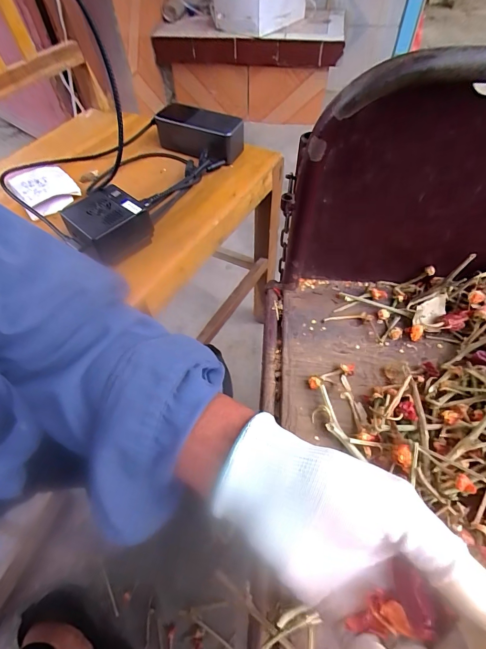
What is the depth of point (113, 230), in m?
0.401
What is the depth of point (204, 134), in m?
0.509
